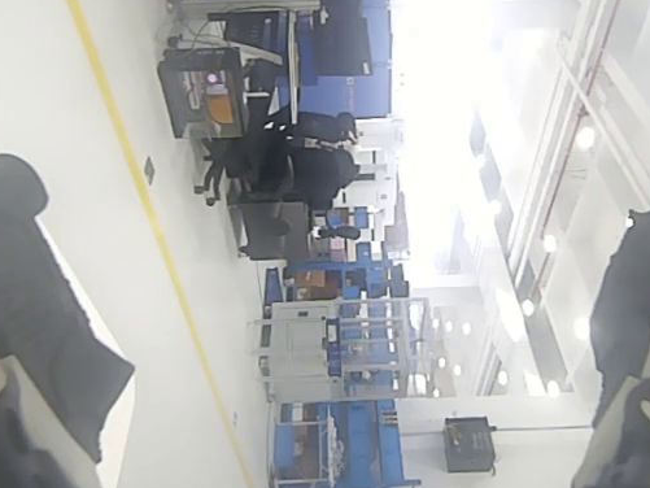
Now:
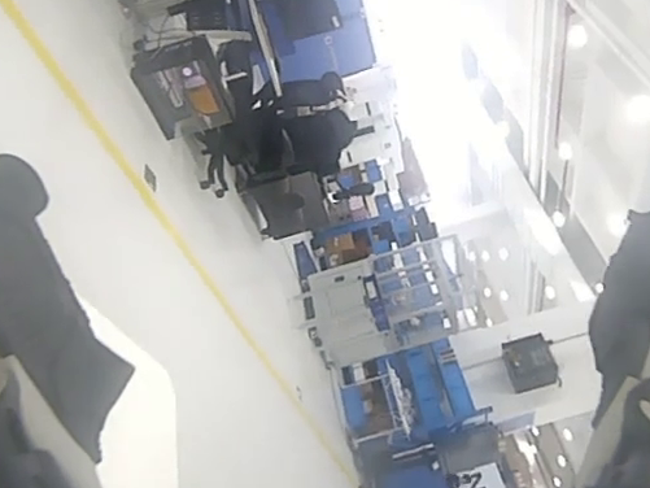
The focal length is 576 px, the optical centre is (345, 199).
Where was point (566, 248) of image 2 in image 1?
[528, 338]
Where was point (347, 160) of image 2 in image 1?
[340, 200]
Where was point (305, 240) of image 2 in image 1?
[279, 267]
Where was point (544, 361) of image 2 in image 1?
[483, 446]
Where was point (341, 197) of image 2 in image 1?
[325, 235]
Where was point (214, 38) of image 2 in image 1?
[246, 53]
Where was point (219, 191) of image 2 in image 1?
[211, 199]
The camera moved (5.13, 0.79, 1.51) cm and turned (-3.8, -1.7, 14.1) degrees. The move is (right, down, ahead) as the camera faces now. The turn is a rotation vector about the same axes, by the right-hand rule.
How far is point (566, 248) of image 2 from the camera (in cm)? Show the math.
Match in image 1: (528, 338)
Lens distortion: small
Without the rotation = (528, 338) rotated by (3.8, 1.7, -14.1) degrees = (569, 249)
Parallax in x = 569 - 566 = 3 px, too small to triangulate
Depth: about 794.4 cm
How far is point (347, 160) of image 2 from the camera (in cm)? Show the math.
Match in image 1: (340, 200)
Lens distortion: small
Without the rotation = (340, 200) rotated by (3.8, 1.7, -14.1) degrees = (353, 161)
Parallax in x = 353 - 347 = 6 px, too small to triangulate
Depth: about 552.0 cm
